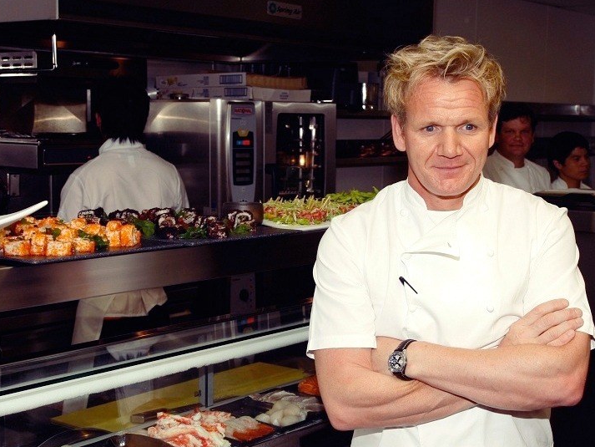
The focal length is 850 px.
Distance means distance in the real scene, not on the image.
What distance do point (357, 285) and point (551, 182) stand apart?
5251 mm

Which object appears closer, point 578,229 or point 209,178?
point 578,229

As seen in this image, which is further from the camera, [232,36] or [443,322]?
[232,36]

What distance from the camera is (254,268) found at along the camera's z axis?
289 cm

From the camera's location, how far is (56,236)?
244 cm

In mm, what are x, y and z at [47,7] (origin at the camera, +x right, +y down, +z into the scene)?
(-896, -771, 3058)

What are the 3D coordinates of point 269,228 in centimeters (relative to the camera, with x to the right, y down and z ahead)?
(-10, 2, 313)

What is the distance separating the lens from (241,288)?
512cm

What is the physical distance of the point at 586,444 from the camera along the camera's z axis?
128 inches

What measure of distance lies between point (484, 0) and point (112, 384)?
5.41 meters

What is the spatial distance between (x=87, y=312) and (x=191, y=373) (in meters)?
1.56

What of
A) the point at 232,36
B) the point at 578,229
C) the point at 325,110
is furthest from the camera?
the point at 325,110

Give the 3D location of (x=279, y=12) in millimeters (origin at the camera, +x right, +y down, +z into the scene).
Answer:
(-79, -948, 3826)

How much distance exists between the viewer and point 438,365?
1707 millimetres

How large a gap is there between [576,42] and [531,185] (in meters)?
2.71

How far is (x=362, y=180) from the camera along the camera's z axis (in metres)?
6.82

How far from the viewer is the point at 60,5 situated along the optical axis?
3033mm

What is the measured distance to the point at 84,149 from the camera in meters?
4.84

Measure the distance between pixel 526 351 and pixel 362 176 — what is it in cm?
513

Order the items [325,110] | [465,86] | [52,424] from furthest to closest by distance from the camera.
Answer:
[325,110] > [52,424] > [465,86]

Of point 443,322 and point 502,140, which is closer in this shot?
point 443,322

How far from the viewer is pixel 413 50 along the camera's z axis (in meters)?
1.82

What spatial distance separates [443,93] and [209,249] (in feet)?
3.80
